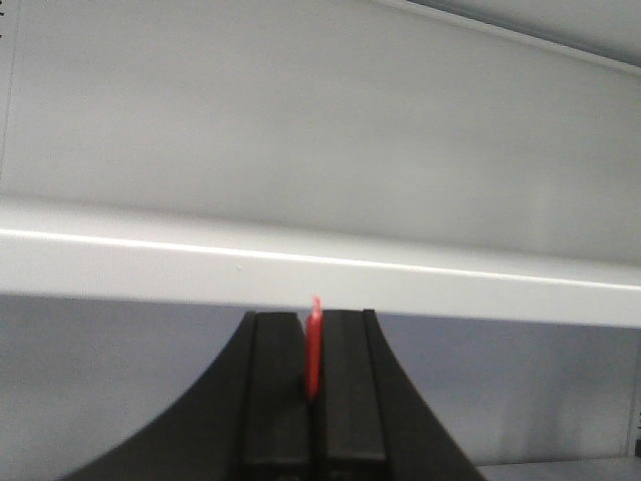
d(the red spoon at (313, 351), the surface at (342, 409)) (m):
0.016
d(the surface at (553, 393), the surface at (554, 249)) (m):
0.189
d(the surface at (356, 319), the surface at (118, 408)) (m):
0.457
d(the surface at (56, 147), the surface at (43, 321)) (m):
0.160
